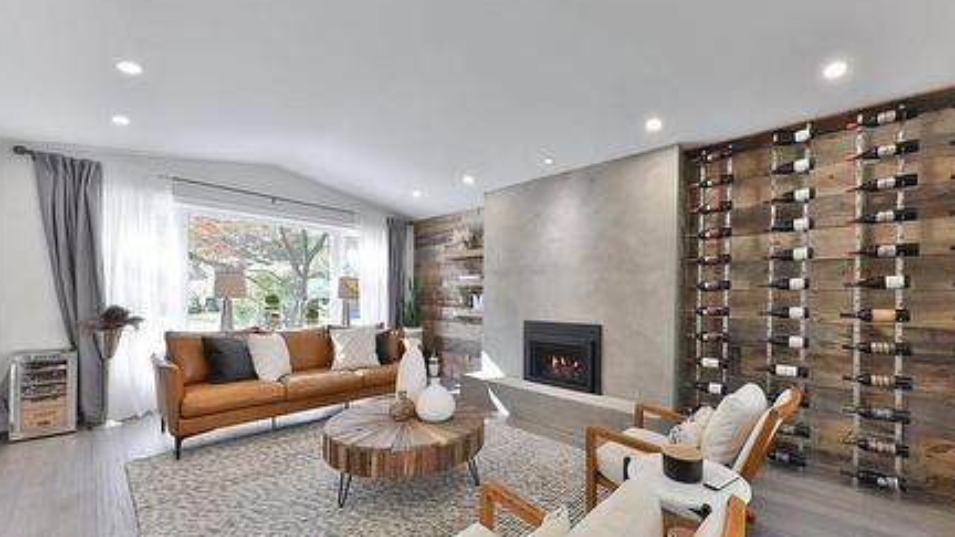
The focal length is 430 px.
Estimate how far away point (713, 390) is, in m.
3.34
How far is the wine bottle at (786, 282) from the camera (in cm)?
302.9
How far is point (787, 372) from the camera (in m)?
3.03
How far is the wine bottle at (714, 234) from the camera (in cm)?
344.9
